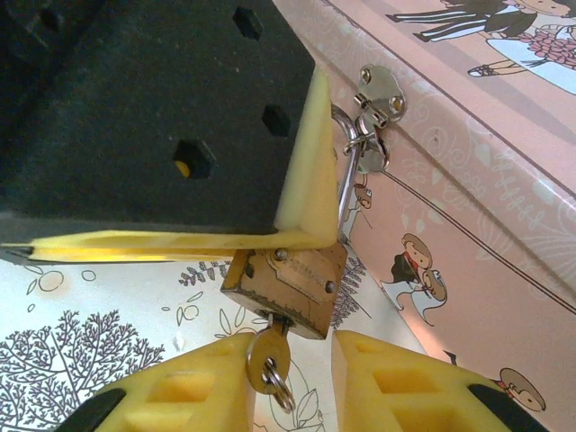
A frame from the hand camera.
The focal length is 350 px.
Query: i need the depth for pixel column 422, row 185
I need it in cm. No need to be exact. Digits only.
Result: 11
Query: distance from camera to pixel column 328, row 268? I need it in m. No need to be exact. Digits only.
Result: 0.09
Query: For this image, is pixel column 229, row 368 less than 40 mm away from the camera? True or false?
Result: false
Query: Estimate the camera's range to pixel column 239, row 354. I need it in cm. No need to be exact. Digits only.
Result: 8
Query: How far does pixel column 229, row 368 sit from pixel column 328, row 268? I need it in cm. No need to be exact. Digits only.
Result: 3
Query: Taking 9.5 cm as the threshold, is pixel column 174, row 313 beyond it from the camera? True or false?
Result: true
